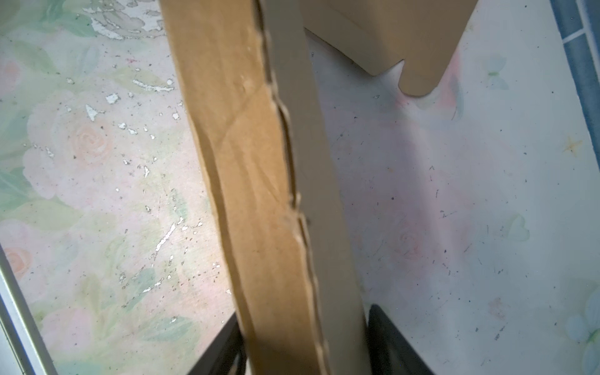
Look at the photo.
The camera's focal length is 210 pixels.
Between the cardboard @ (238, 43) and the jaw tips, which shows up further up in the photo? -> The cardboard @ (238, 43) is further up in the photo.
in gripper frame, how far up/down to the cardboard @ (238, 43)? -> Go 0.097 m up.
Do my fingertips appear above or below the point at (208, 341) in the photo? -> In the photo, the fingertips are above the point at (208, 341).
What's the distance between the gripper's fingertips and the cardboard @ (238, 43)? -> 0.099 m away.
